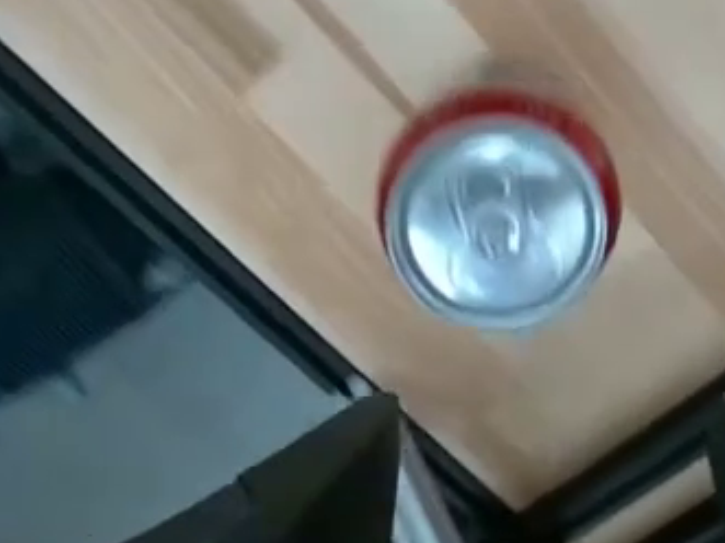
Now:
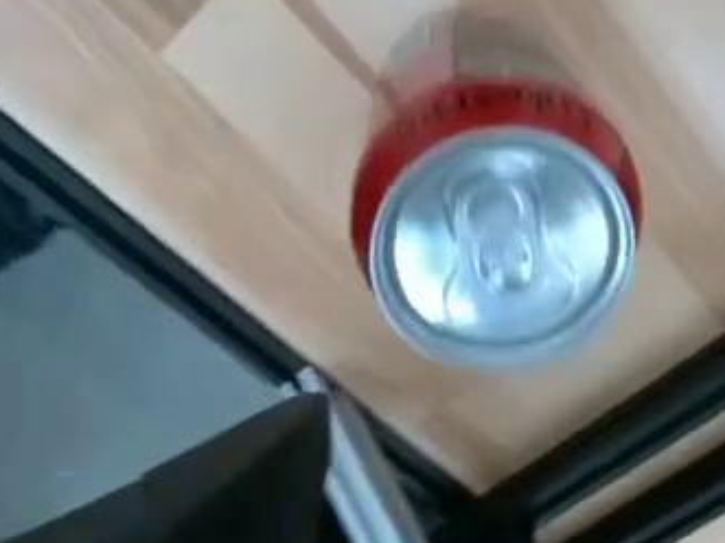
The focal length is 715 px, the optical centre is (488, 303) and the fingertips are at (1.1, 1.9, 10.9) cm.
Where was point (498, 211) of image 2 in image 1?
[489, 192]
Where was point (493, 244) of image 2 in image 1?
[487, 221]
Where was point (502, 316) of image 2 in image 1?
[498, 285]
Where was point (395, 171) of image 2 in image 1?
[403, 161]
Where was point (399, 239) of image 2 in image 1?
[412, 221]
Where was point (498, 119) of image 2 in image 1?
[483, 110]
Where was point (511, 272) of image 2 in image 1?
[502, 245]
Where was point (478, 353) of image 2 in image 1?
[482, 320]
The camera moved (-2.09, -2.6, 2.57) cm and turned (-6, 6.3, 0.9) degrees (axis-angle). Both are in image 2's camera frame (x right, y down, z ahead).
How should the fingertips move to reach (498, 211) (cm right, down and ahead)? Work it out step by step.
Same point in image 1: (489, 192)
Lens distortion: small
Corrected for the turn = (489, 192) rotated by (6, -6.3, -0.9) degrees = (407, 113)
Disparity in y = 113 − 211 = -98 px
Pixels from centre = 113 − 303 = -190 px
Depth = (focal length × move down − pixels from centre × move ahead) / disparity = (715 × (-2.6) − (-190) × 2.57) / (-98) = (-1859 − (-488.3)) / (-98) = -1370.7 / (-98) = 14.0 cm
Right of the camera = (x − centre x) × depth / focal length = (498 − 488) × 14.0 / 715 = 0.2 cm
Down from the camera = (y − centre y) × depth / focal length = (211 − 303) × 14.0 / 715 = -1.8 cm
Offset = (right, down, depth) − fingertips = (0.2, -1.8, 14.0) − (1.1, 1.9, 10.9) = (-0.9, -3.7, 3.1) cm
Would the fingertips close on that exact spot? no
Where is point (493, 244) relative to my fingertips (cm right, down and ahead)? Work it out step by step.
Same point in image 1: (487, 221)
Lens distortion: small
Corrected for the turn = (487, 221) rotated by (6, -6.3, -0.9) degrees = (405, 144)
Disparity in y = 144 − 244 = -100 px
Pixels from centre = 144 − 303 = -159 px
Depth = (focal length × move down − pixels from centre × move ahead) / disparity = (715 × (-2.6) − (-159) × 2.57) / (-100) = (-1859 − (-408.63)) / (-100) = -1450.37 / (-100) = 14.5 cm
Right of the camera = (x − centre x) × depth / focal length = (493 − 488) × 14.5 / 715 = 0.1 cm
Down from the camera = (y − centre y) × depth / focal length = (244 − 303) × 14.5 / 715 = -1.2 cm
Offset = (right, down, depth) − fingertips = (0.1, -1.2, 14.5) − (1.1, 1.9, 10.9) = (-1.0, -3.1, 3.6) cm
Would the fingertips close on that exact spot? no
